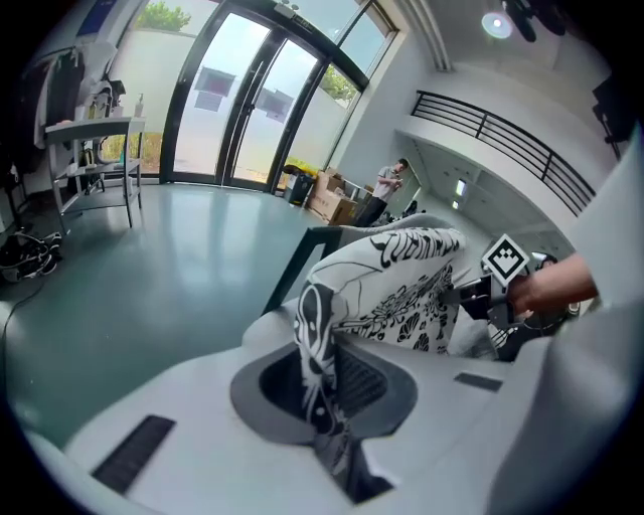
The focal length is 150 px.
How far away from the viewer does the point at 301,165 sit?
2379 millimetres

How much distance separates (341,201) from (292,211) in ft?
2.416

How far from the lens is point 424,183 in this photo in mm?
5216

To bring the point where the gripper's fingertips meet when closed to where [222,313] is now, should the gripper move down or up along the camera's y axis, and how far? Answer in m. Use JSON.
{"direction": "down", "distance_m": 0.240}

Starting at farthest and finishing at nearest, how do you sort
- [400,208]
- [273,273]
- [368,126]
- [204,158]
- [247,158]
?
[400,208] > [368,126] > [247,158] > [204,158] > [273,273]

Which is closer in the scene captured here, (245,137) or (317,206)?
(245,137)

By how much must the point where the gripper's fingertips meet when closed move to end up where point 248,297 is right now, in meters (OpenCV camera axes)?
(-0.431, 0.186, 0.723)

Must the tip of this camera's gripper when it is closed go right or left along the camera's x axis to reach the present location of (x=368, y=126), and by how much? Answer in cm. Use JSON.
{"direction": "right", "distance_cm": 88.8}

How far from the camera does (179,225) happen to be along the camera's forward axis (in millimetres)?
954

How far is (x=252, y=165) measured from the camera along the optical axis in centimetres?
192.1

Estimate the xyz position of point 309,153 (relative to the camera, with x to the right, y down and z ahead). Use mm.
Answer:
(-178, -1771, 2302)

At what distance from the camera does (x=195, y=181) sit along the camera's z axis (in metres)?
1.550

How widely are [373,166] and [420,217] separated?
3339 millimetres

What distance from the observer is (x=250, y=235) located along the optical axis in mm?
1285

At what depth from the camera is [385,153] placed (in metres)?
2.916

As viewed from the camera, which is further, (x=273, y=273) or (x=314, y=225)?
(x=314, y=225)

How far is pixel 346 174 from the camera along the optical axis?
2.721 metres

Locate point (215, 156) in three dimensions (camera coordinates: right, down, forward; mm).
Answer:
(-1356, -1314, 1540)

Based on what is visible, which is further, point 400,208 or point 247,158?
point 400,208

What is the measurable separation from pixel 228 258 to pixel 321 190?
1.837 m

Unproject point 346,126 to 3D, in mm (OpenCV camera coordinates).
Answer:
(483, -2361, 2223)

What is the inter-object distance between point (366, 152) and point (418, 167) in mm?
2862

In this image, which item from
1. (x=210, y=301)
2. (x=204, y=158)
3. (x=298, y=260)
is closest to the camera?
(x=298, y=260)

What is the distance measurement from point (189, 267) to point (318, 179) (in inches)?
87.26

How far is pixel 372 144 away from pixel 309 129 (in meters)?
1.361

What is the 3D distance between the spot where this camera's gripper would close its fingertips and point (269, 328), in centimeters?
20.7

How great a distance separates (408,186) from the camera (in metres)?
4.967
